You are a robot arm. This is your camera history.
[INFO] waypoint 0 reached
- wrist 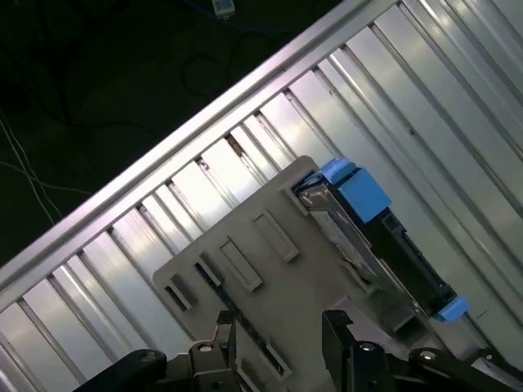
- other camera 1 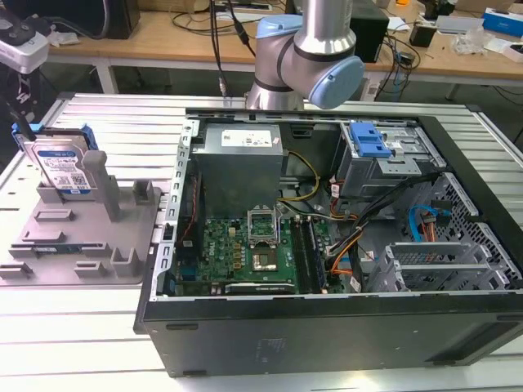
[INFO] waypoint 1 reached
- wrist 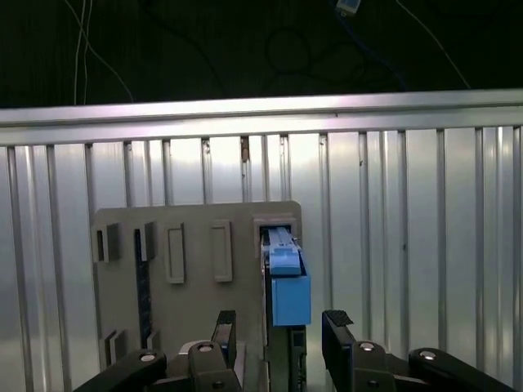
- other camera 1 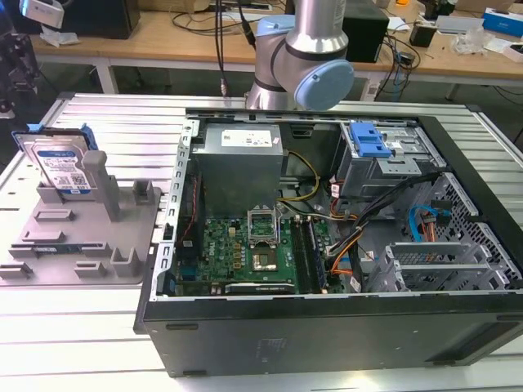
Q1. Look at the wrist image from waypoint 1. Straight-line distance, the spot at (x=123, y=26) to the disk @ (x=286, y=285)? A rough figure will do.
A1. The distance is about 126 cm.

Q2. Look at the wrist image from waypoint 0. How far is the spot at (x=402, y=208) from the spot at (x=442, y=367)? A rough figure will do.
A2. 27 cm

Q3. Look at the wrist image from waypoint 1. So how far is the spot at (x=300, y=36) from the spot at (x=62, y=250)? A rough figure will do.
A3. Roughly 106 cm.

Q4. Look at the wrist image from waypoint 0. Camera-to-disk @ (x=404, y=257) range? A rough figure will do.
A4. Somewhere near 19 cm.

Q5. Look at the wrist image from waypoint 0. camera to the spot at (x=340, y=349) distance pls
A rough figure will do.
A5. 12 cm.

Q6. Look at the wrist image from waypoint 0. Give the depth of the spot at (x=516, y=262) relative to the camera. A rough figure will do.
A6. Depth: 34 cm.

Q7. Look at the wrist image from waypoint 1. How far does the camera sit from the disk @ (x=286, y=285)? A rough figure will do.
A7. The depth is 17 cm.

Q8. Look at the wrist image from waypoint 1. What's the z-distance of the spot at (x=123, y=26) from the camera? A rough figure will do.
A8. Looks like 113 cm.

